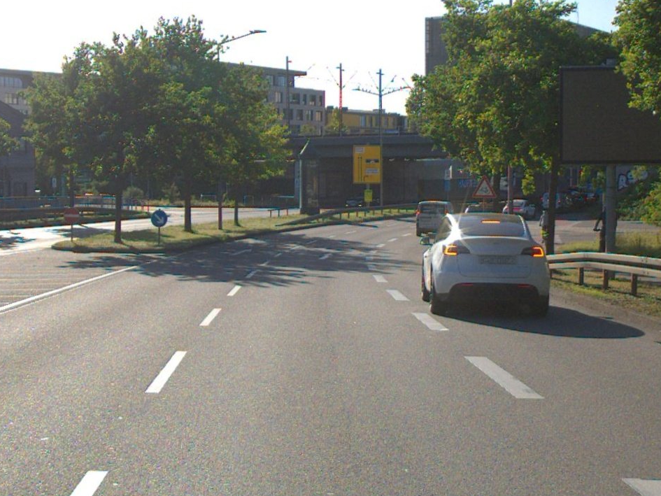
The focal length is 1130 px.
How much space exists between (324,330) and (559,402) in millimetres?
6156

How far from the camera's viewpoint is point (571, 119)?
25.8 meters

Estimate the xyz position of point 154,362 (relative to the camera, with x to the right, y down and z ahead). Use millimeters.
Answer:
(-1841, 1147, 11863)

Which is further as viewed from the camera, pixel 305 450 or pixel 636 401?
pixel 636 401

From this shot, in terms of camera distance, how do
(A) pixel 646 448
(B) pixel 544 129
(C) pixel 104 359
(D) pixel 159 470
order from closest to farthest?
(D) pixel 159 470, (A) pixel 646 448, (C) pixel 104 359, (B) pixel 544 129

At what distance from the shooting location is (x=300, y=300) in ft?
70.0

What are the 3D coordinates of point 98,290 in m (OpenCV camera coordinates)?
(-4.61, 0.81, 22.48)

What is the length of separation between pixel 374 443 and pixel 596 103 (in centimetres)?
1921

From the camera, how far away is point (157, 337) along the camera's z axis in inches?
567

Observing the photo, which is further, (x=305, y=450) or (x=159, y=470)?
(x=305, y=450)

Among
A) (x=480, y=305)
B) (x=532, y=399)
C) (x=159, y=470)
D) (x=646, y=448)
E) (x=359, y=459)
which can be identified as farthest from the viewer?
(x=480, y=305)

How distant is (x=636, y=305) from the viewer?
19.3 metres

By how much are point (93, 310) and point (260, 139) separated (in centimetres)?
3633

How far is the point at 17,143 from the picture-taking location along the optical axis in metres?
55.4

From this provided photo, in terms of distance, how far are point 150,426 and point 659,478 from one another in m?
3.61

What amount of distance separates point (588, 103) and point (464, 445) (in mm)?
18993

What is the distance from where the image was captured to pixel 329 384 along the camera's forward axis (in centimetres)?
1078

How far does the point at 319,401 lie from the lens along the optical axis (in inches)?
381

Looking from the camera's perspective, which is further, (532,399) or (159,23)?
(159,23)

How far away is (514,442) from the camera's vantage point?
8014mm

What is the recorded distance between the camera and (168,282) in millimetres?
25175

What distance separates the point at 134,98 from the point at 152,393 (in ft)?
105

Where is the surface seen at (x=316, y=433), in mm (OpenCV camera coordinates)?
(-105, 1290, 8292)
